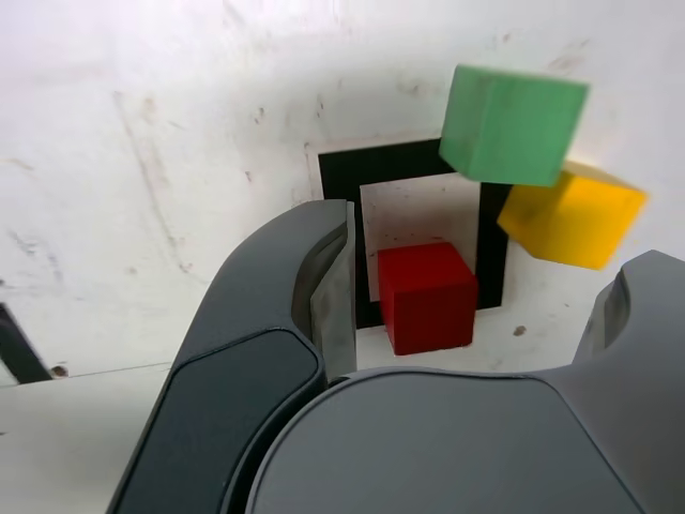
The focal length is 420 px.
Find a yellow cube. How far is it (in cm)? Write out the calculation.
Pixel: (572, 216)
Opposite edges: (513, 187), (622, 240)
Size in pixels = sqrt((622 - 513)^2 + (240 - 187)^2) = 121 px
Real size ≈ 5.1 cm
Distance from the camera = focal length * real size / size in pixels = 420 * 5.1 / 121 = 17.7 cm
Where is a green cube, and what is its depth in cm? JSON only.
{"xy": [512, 124], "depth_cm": 14.8}
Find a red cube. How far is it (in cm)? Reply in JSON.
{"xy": [427, 296], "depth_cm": 18.7}
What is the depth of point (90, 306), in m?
0.218
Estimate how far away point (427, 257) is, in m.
0.205
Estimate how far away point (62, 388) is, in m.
0.244
